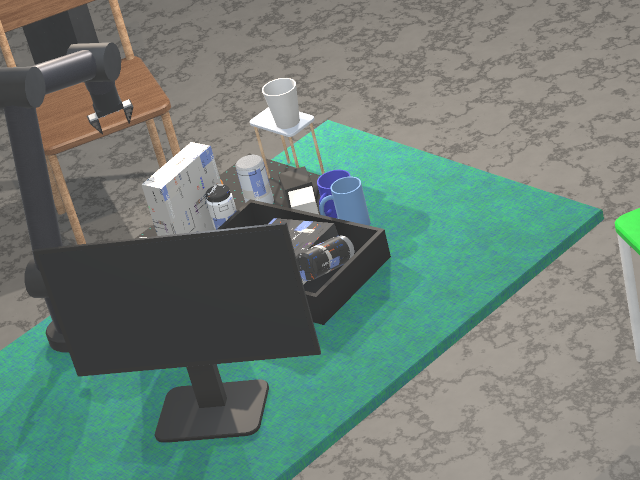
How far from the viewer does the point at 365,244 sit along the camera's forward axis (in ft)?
13.564

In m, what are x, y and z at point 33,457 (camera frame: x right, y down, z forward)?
(-0.584, 0.443, 3.887)

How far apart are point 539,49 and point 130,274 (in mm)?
3332

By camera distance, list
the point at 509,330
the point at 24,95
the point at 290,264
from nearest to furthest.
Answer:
the point at 290,264 → the point at 24,95 → the point at 509,330

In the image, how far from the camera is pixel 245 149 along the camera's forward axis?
660.0 centimetres

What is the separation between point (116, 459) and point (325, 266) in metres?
0.628

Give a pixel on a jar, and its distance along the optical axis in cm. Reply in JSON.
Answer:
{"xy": [324, 257], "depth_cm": 409.2}

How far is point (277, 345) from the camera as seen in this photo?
12.323 feet

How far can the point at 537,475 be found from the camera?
4.915 meters

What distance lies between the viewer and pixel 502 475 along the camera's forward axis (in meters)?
4.943

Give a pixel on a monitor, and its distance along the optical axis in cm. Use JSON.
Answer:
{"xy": [185, 317], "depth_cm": 374.4}

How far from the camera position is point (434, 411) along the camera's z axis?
5215mm

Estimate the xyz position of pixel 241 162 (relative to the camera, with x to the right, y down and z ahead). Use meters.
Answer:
(-0.183, -0.180, 4.439)

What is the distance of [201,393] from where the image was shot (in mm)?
3866

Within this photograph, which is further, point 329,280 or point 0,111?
point 0,111

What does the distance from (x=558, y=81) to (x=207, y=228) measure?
244.1 centimetres

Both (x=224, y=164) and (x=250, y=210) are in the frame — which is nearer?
(x=250, y=210)

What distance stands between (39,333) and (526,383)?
1.552m

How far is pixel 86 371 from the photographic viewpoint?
151.85 inches
